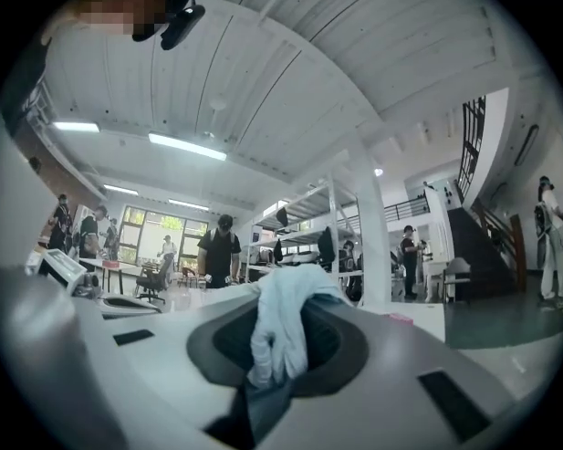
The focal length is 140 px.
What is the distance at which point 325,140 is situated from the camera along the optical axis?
1.890 m

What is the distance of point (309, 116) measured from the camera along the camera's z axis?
5.007ft

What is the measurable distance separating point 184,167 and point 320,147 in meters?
2.790

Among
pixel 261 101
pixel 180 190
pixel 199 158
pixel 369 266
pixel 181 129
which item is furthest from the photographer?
pixel 180 190

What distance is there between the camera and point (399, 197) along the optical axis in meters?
5.837

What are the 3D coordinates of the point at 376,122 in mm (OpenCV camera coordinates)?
(1182, -1290, 1278)

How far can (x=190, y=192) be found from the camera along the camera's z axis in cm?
335.1

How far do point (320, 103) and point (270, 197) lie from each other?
252.4cm

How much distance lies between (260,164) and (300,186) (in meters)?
0.925

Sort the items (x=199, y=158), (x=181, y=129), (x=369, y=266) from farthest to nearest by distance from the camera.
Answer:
(x=199, y=158), (x=181, y=129), (x=369, y=266)

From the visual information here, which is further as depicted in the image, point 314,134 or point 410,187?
point 410,187

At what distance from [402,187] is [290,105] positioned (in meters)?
7.630

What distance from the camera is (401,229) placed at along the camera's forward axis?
5.500 m

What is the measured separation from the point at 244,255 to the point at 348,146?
4996mm

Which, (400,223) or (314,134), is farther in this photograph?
(400,223)

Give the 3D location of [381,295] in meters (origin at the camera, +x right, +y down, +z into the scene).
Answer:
(0.911, 0.640, 0.999)

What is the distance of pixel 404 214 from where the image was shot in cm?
552.0

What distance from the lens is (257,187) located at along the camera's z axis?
3373 millimetres

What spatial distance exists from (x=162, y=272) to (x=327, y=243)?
10.715 feet

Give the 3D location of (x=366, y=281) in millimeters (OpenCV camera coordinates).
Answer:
(828, 554, 1158)

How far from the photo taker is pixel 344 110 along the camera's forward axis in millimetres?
1373

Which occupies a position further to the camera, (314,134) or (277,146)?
(277,146)

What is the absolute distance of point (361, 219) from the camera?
134.9cm
